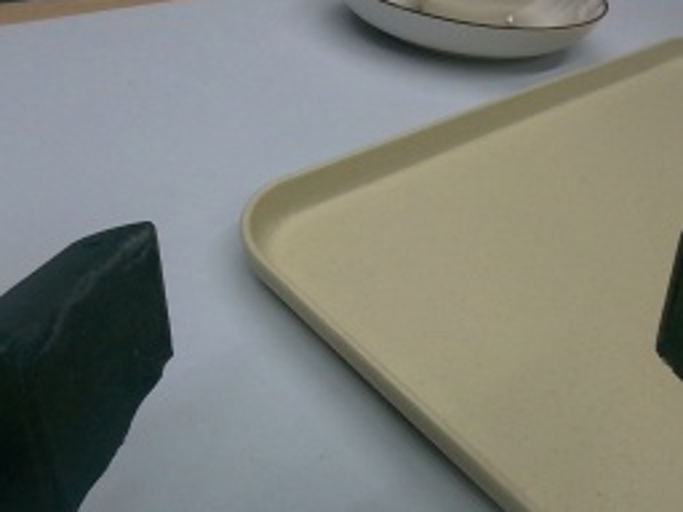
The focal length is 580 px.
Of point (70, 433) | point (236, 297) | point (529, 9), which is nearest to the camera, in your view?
point (70, 433)

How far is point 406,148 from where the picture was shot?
24.0 cm

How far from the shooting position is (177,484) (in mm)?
132

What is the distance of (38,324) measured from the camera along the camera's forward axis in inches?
2.55

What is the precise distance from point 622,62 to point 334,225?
234mm

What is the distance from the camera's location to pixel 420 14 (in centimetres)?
31.1

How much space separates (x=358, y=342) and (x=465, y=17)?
0.912 ft

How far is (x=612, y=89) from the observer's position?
1.073 feet

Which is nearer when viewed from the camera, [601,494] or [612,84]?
[601,494]

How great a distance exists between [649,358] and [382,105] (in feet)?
0.596

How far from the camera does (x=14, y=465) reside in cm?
6.4

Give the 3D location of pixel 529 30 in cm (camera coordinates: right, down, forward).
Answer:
(10.1, -12.1, 30.9)

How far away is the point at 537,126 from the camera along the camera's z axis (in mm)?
282

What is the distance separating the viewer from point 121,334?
7.9 cm

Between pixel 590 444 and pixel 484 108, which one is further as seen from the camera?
pixel 484 108

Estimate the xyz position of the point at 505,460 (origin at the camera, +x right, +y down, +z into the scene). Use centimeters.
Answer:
(4.0, 5.0, 13.8)

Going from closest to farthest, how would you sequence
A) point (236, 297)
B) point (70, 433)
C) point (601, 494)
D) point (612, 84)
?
1. point (70, 433)
2. point (601, 494)
3. point (236, 297)
4. point (612, 84)

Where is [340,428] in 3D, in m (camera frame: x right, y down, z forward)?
(0.000, 0.044, 0.146)

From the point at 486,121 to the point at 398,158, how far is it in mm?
58

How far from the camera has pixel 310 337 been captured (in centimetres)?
16.9

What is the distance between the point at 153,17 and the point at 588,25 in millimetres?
261

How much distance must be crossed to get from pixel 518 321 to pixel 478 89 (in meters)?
0.185
